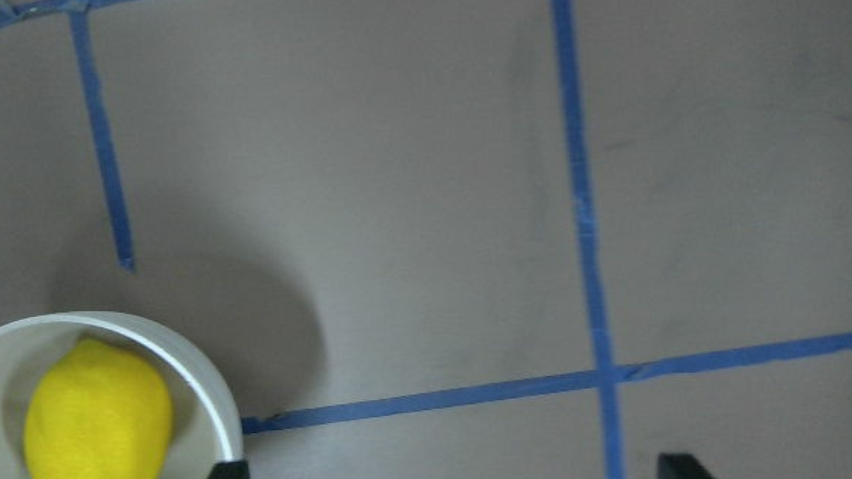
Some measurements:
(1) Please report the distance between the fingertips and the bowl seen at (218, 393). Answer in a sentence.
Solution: It measures 18.2 cm.
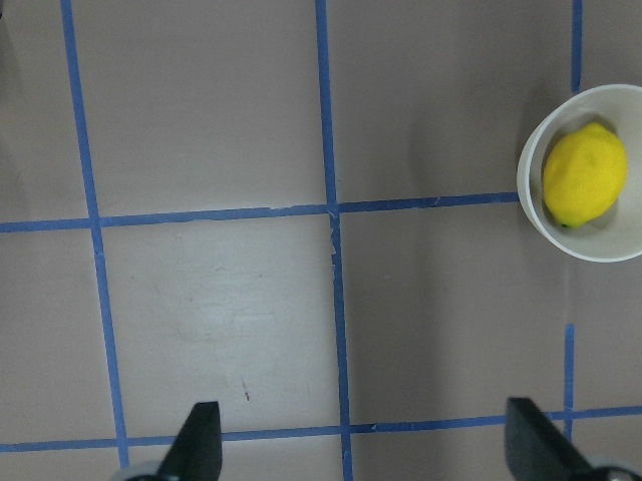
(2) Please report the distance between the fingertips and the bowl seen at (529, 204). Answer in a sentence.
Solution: It measures 30.7 cm.
